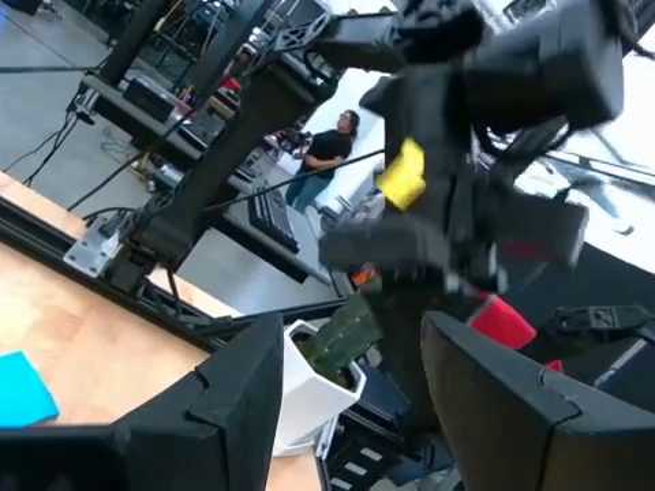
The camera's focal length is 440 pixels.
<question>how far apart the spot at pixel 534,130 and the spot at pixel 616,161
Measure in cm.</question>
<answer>Around 424.6 cm.</answer>
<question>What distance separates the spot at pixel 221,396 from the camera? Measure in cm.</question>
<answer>It's 6.5 cm away.</answer>
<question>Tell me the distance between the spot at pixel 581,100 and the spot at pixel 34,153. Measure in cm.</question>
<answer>Roughly 321.9 cm.</answer>
